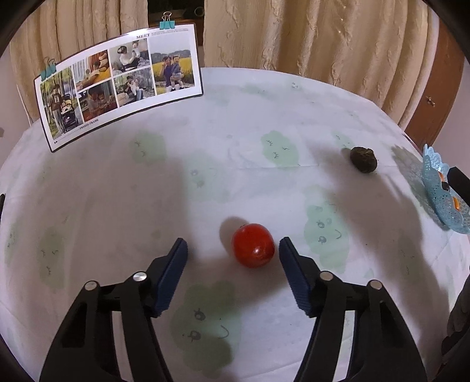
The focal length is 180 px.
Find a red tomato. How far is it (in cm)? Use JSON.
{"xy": [252, 245], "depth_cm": 11.1}
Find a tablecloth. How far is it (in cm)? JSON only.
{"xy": [235, 146], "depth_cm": 19.8}
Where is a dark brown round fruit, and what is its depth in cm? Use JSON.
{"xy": [363, 158], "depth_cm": 18.4}
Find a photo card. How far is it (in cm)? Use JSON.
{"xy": [117, 88], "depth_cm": 20.4}
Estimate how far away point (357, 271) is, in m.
0.12
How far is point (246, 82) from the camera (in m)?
0.33
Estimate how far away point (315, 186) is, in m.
0.17
